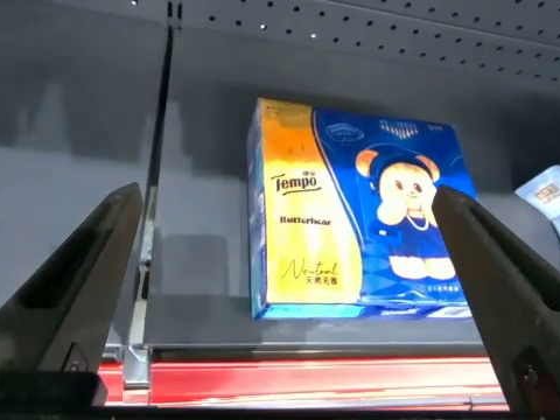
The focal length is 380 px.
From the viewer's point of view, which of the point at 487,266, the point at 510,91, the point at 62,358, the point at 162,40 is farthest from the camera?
the point at 510,91

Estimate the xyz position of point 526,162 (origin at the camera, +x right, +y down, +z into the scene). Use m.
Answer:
(0.251, -0.049, 0.402)

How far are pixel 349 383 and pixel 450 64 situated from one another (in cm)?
35.1

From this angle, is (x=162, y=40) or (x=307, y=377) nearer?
(x=307, y=377)

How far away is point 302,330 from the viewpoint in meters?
0.261

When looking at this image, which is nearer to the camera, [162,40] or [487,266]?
[487,266]

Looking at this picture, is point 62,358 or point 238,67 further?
point 238,67

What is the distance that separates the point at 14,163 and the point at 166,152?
0.343 feet

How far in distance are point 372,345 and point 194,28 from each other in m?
0.314

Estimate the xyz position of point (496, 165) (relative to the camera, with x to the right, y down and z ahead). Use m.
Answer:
(0.213, -0.045, 0.388)

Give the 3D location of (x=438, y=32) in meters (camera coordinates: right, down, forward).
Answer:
(0.157, -0.178, 0.386)

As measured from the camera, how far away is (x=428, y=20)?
37.1cm

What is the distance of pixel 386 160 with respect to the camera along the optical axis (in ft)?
0.908

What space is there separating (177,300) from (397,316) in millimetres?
147

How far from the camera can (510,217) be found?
1.183 ft

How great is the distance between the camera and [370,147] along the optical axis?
0.278 m

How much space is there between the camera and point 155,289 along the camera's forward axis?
243mm

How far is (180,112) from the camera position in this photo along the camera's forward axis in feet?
1.020

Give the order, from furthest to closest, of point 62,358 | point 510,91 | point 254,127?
point 510,91, point 254,127, point 62,358

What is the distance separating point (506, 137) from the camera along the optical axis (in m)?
0.411

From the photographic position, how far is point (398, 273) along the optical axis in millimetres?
239

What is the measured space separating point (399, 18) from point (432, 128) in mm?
128

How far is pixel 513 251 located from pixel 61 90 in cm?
31.8
